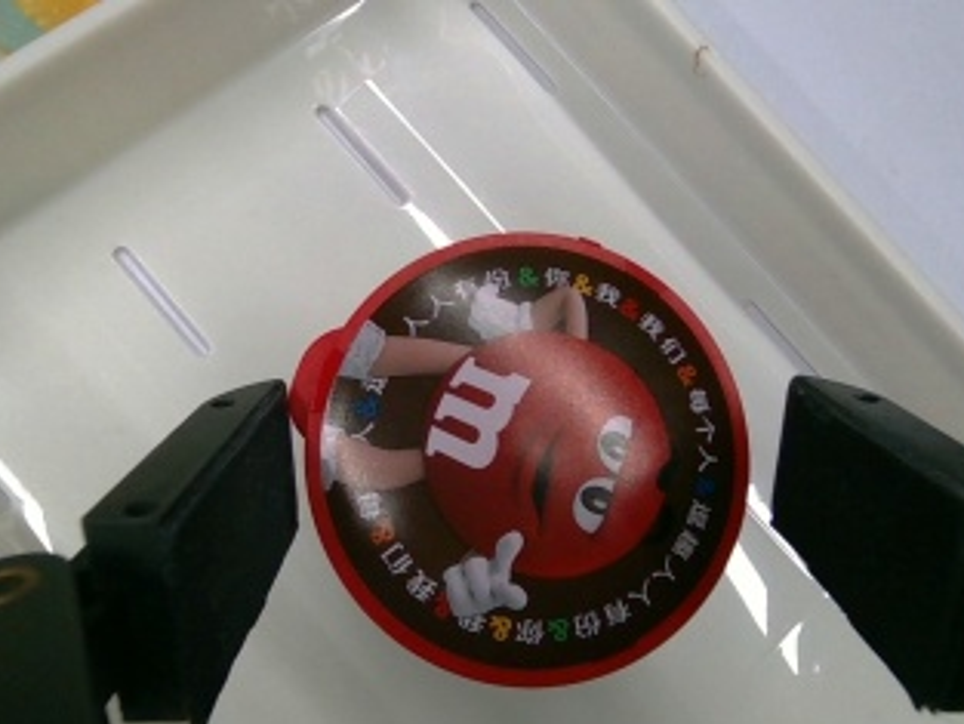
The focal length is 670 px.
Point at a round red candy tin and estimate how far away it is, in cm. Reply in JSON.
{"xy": [568, 405], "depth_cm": 8.3}
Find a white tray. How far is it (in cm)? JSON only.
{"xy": [127, 217], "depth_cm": 16.8}
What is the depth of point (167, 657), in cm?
6.3
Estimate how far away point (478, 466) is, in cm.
8.2
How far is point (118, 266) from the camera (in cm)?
16.5
